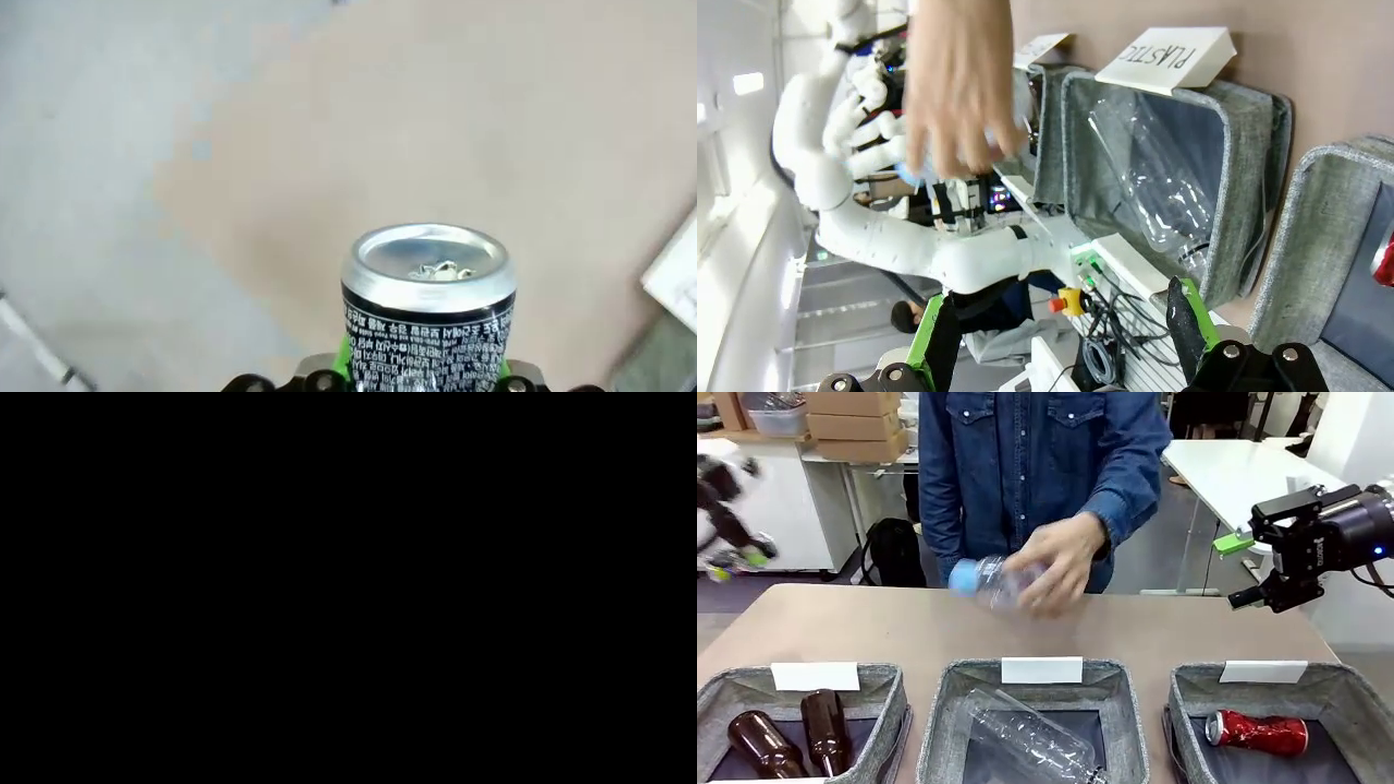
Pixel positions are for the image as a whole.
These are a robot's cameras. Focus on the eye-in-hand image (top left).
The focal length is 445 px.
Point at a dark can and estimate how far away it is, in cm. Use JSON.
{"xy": [425, 336], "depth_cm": 10.1}
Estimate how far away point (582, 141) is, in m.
0.300
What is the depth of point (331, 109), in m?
0.263
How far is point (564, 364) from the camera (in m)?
0.343
